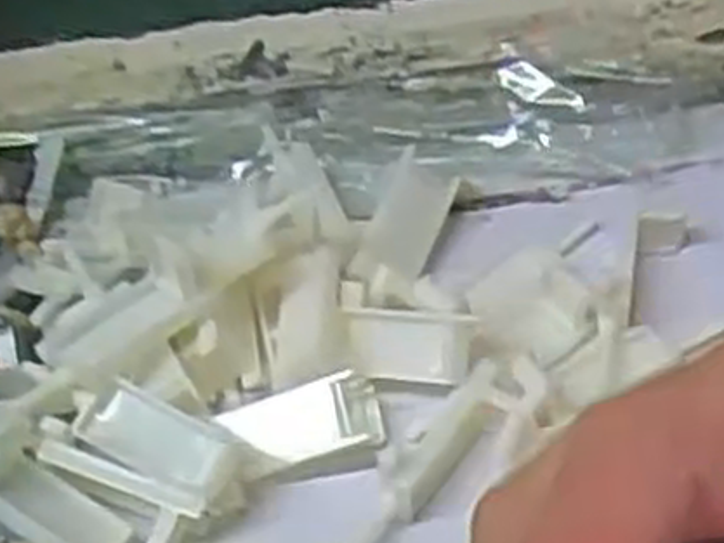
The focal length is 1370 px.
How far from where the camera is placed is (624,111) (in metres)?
0.40

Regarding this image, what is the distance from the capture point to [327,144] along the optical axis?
15.97 inches

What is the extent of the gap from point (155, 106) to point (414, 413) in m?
0.13

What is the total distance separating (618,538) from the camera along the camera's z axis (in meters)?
0.16

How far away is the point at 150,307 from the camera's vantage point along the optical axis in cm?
34.6

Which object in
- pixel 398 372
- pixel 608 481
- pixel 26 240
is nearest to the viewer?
pixel 608 481

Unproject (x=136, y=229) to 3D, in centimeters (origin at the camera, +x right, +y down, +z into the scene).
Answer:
(-6.1, -1.1, 37.8)

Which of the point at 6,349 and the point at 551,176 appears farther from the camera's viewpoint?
the point at 551,176

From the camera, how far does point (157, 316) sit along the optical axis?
0.34m

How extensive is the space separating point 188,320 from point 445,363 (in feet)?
0.21

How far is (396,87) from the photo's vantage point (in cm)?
41.0

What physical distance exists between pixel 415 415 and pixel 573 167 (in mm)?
97

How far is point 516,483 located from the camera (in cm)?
19.5

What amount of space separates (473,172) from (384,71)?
0.142 ft

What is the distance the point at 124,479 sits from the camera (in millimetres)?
324

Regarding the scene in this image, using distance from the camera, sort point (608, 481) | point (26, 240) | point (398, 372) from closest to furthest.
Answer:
point (608, 481)
point (398, 372)
point (26, 240)

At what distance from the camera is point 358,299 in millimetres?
359

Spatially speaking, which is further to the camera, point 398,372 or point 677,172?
point 677,172

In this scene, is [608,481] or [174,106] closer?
[608,481]

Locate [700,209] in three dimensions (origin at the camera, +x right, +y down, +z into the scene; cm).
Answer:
(9.6, -1.8, 38.3)

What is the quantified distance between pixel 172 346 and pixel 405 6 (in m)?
0.15

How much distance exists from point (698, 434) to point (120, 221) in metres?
0.24

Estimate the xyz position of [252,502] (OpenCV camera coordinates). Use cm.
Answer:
(-2.7, 5.6, 33.3)
